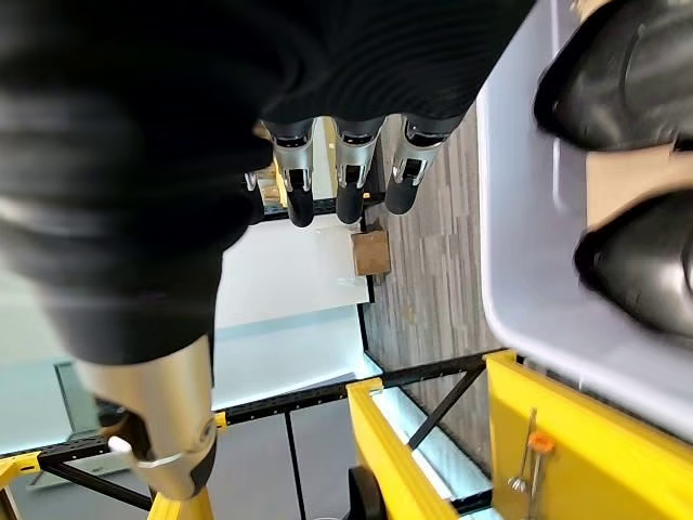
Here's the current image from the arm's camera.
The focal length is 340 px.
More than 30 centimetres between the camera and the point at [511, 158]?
Yes.
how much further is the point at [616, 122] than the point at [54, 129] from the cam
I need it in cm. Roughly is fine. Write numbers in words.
Twenty-six centimetres.
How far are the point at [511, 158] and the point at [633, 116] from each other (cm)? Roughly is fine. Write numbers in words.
Ten centimetres.
